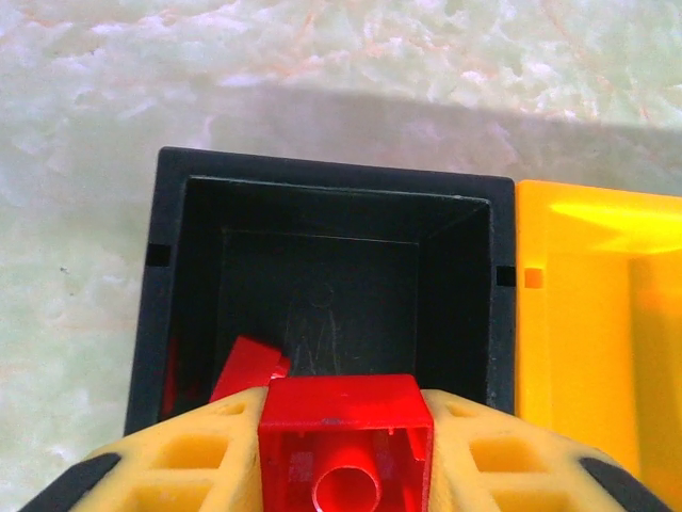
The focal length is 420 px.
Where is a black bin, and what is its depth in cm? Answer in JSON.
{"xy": [360, 269], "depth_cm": 21.2}
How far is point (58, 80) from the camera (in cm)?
20.7
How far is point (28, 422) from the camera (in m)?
0.186
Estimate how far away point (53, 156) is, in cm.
20.2
